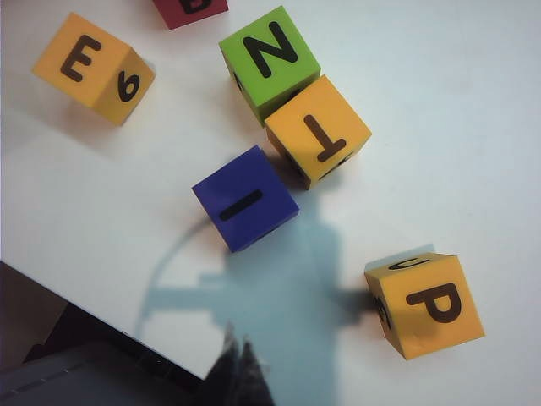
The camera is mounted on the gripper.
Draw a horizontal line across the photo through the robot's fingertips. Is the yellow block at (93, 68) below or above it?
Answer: above
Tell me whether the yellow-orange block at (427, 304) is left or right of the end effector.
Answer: right
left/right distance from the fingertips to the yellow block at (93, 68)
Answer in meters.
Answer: left by 0.116 meters
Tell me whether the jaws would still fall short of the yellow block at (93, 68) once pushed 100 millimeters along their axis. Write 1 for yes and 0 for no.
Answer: 1
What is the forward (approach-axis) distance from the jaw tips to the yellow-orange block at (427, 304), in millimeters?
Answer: 107 millimeters
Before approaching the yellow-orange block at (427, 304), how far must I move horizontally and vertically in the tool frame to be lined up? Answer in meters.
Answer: right by 0.099 meters; down by 0.094 meters
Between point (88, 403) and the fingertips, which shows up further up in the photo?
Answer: the fingertips
